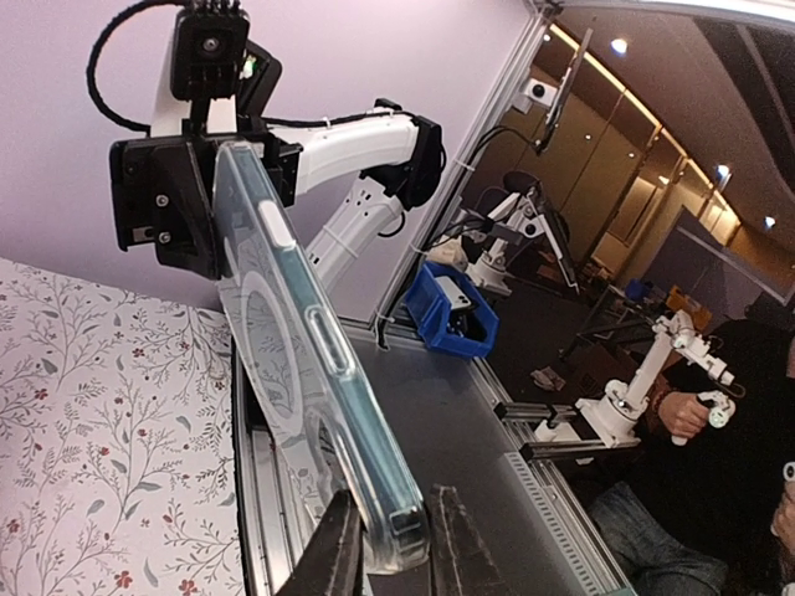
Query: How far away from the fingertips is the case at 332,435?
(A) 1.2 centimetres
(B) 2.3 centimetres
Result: (B) 2.3 centimetres
